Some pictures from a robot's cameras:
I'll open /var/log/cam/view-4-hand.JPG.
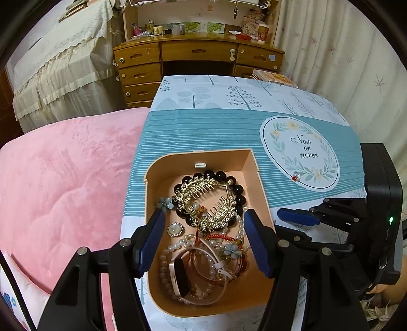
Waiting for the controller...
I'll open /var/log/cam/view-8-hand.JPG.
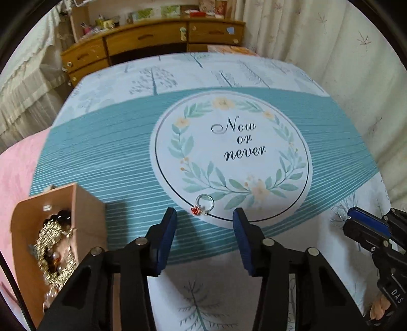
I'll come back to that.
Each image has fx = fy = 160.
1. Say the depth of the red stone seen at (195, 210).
roughly 13.5 cm
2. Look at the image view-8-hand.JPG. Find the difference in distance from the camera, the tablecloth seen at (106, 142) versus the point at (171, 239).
roughly 6.7 cm
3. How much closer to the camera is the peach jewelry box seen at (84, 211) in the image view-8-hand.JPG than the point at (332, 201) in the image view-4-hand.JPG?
5.5 cm
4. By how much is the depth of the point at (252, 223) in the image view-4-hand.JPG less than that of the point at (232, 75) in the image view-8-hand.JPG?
16.5 cm
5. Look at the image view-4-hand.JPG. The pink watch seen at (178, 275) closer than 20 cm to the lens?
yes
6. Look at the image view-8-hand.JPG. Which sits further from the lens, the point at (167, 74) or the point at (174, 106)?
the point at (167, 74)
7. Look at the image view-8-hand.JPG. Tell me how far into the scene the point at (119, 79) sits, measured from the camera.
roughly 25.1 cm
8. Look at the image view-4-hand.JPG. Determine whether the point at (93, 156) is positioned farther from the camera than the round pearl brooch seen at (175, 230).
yes
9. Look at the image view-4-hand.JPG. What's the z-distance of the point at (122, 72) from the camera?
roughly 84.8 cm
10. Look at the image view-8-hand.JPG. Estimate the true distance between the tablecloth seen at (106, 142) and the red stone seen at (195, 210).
roughly 14.0 cm
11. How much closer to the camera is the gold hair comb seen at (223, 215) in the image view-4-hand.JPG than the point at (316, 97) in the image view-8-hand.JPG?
8.7 cm
